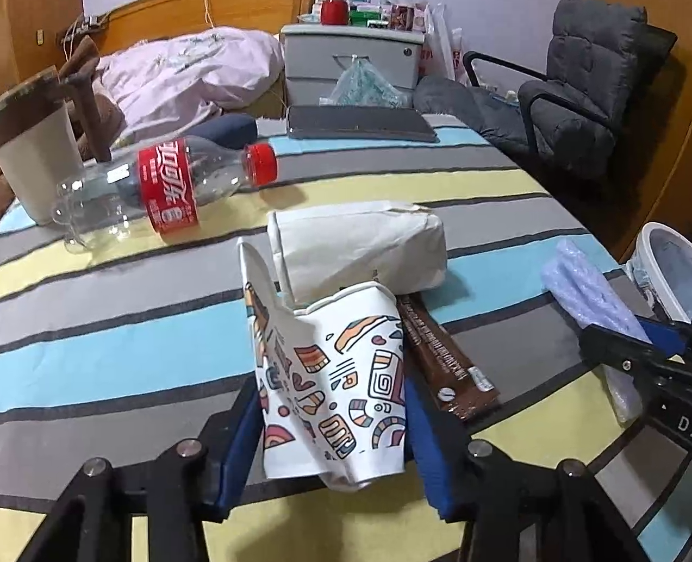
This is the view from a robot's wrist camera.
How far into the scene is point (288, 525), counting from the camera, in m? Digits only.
0.098

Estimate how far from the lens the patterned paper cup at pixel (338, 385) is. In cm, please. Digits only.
10.8

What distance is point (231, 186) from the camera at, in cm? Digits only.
21.0

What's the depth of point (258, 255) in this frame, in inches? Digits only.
5.0

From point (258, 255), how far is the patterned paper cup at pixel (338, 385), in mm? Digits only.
57

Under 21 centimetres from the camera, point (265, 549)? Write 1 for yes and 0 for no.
1

